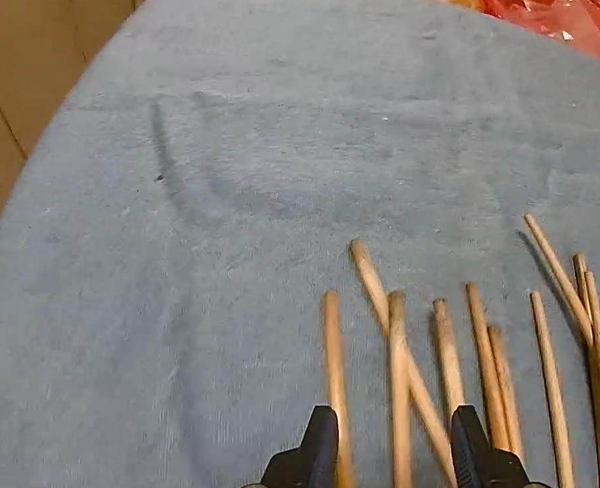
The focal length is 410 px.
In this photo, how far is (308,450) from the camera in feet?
0.311

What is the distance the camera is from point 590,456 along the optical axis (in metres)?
0.142

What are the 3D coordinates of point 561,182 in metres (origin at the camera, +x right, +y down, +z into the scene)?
(0.170, -0.048, 0.232)

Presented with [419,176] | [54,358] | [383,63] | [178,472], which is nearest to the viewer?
[178,472]

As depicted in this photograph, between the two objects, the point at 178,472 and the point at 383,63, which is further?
the point at 383,63

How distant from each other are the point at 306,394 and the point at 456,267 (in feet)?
0.316

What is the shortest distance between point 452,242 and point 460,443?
5.02 inches

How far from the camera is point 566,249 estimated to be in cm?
20.4

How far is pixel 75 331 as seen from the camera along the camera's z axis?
16.6cm

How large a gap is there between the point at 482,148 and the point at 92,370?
24.8 centimetres

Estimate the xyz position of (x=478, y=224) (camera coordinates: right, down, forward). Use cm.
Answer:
(9.5, -1.3, 20.7)

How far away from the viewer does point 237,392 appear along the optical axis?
15.7 centimetres

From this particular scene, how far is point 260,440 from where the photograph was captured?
14.7 centimetres

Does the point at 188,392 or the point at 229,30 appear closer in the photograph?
the point at 188,392

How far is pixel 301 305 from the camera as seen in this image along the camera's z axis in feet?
0.583

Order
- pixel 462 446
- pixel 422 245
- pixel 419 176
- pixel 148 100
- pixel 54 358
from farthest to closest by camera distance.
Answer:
1. pixel 148 100
2. pixel 419 176
3. pixel 422 245
4. pixel 54 358
5. pixel 462 446

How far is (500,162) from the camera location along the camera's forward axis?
23.4 centimetres

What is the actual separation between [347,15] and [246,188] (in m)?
0.206

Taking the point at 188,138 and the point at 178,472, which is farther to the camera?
the point at 188,138

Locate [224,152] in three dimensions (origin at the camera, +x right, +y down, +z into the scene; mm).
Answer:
(-43, -51, 221)

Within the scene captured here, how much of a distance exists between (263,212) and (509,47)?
0.968ft

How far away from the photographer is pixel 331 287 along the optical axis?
183 millimetres

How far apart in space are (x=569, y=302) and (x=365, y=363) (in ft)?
0.388
